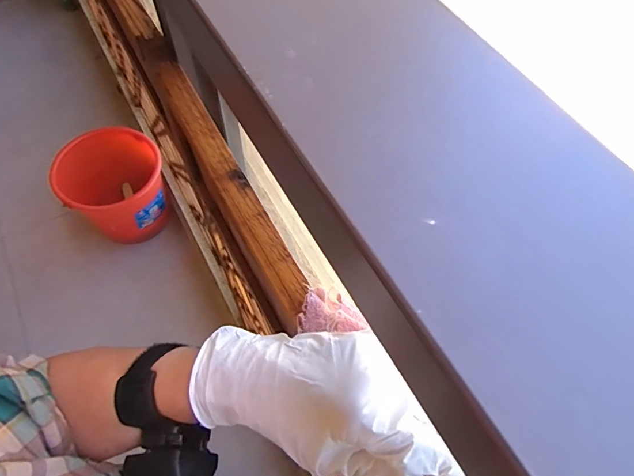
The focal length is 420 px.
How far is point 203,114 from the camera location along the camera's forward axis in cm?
37.9

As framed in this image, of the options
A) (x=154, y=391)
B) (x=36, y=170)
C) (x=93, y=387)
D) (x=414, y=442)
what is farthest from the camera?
(x=36, y=170)

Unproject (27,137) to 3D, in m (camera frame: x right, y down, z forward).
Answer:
(-1.216, -0.420, 1.739)

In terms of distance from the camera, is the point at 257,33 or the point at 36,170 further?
the point at 36,170

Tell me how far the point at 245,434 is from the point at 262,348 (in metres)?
1.146

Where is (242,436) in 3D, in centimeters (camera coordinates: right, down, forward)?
(-22.7, 59.9, 125.4)

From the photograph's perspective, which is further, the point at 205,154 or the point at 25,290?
the point at 25,290

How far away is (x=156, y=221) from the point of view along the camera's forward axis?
147.7cm

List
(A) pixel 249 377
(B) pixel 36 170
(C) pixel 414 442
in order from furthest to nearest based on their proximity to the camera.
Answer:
1. (B) pixel 36 170
2. (A) pixel 249 377
3. (C) pixel 414 442

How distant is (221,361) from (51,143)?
74.48 inches

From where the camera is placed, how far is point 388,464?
221mm

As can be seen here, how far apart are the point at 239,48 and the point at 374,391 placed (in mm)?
1210

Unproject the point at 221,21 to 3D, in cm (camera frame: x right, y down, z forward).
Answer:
(-27.0, -60.9, 116.9)

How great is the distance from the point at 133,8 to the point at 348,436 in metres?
0.474

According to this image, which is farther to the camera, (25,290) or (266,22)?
(25,290)

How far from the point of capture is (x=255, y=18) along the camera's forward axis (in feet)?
3.930

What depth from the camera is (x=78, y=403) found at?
0.298m

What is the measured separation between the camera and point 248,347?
258mm

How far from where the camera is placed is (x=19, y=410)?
0.266m

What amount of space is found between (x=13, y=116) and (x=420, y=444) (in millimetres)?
2187

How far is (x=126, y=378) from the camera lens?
0.282 meters

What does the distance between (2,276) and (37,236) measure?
0.176m

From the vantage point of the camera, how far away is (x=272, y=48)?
1253 mm
